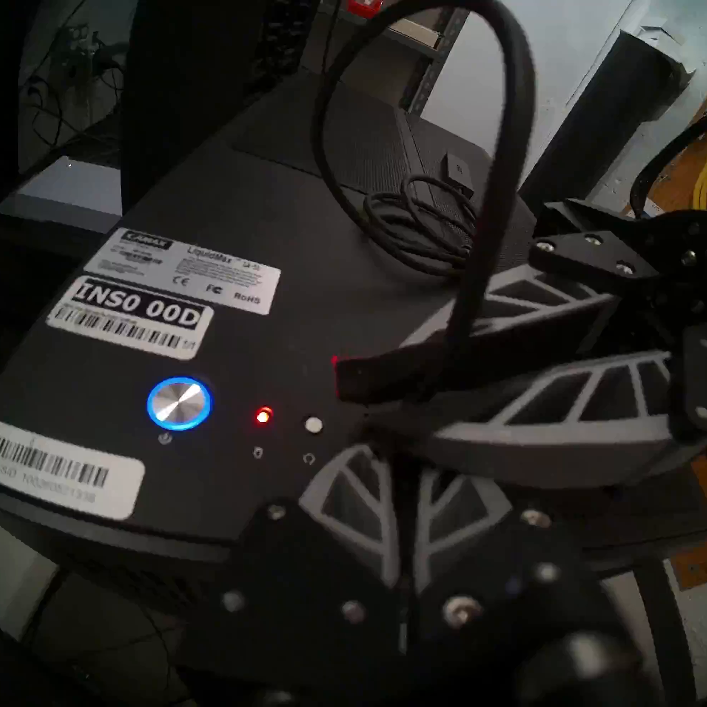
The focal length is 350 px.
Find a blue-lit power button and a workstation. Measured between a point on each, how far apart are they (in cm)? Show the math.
Blue-lit power button: pixel (178, 403), depth ≈ 9.4 cm
Workstation: pixel (343, 295), depth ≈ 15.8 cm
Offset across the image ≈ 5.5 cm
Depth offset = 15.8 − 9.4 = 6.4 cm
Total distance = √(offset across the image² + depth offset²) = √(5.5² + 6.4²) = 8.4 cm
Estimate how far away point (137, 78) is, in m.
0.27
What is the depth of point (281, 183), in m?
0.20
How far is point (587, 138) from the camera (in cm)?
131.2
